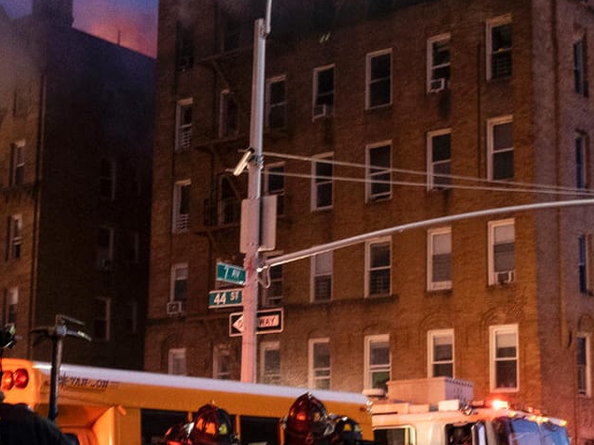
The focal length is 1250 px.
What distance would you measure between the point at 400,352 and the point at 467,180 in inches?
184

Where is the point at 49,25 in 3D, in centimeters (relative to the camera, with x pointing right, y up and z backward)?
(-816, 648, -4088)

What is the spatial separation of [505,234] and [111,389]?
68.7 feet

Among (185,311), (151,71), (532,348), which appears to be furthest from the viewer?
(151,71)

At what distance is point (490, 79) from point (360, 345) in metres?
7.62

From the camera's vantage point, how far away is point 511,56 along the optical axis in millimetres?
32039

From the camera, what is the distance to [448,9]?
33.5 m

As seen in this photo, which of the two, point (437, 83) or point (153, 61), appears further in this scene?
point (153, 61)

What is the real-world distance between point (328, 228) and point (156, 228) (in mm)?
6101

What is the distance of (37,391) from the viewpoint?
10.7 meters

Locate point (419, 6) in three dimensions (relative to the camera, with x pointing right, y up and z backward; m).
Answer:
(3.24, 5.79, -34.05)

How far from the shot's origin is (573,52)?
33087mm

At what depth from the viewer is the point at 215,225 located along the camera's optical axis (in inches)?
1403

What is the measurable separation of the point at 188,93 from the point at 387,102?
6.68m

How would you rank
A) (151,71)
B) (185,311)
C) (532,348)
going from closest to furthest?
(532,348)
(185,311)
(151,71)

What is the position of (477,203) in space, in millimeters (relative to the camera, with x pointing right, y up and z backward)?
(4495, 460, -31724)

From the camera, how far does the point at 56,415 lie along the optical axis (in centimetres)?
1001

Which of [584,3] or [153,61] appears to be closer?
[584,3]

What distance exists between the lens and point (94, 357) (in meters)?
39.7

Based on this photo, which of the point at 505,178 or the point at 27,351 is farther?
the point at 27,351

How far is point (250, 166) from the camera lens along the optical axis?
60.9 feet

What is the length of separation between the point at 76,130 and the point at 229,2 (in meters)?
7.19

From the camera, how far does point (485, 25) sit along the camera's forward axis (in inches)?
1295
